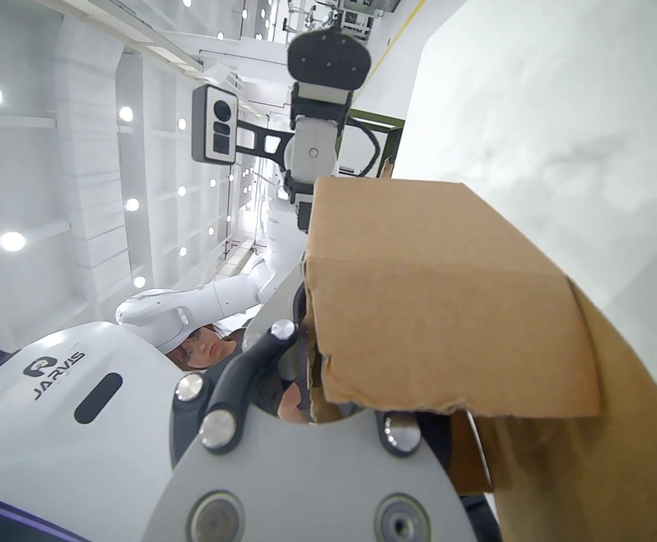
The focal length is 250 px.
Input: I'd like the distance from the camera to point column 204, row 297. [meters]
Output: Approx. 0.512 m.
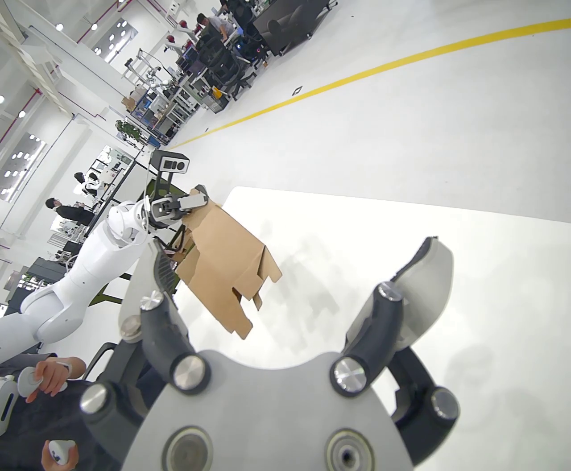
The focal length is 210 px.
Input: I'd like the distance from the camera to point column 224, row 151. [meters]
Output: Approx. 2.951 m.
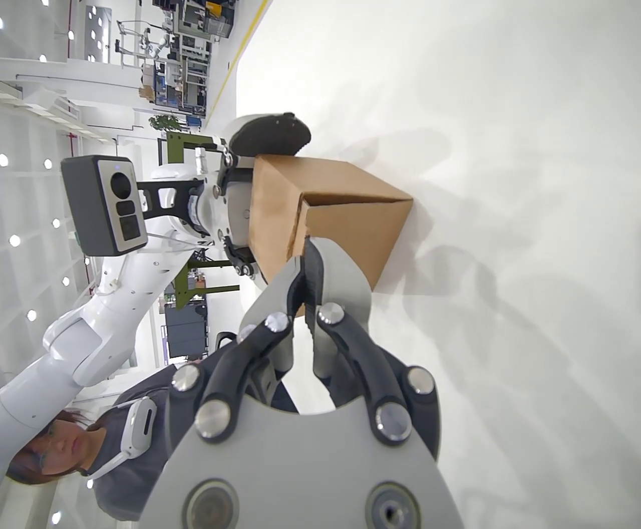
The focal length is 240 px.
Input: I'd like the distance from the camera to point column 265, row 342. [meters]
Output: Approx. 0.078 m.
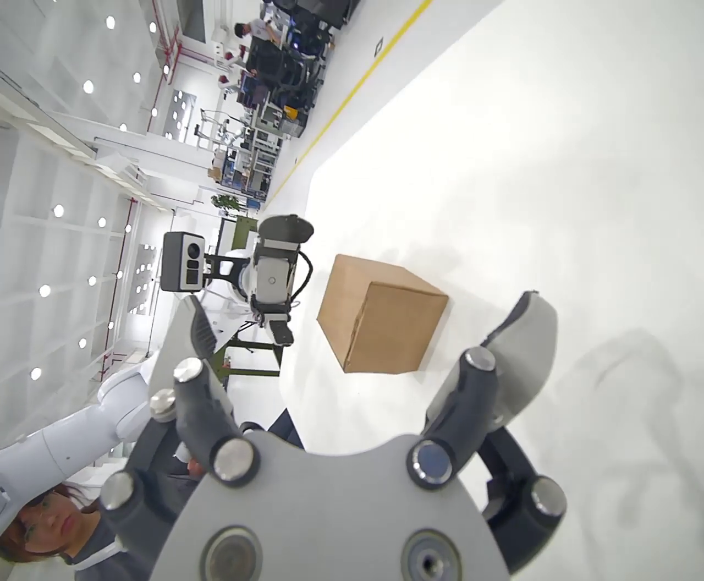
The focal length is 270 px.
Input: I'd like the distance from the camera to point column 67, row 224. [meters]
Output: Approx. 4.691 m.
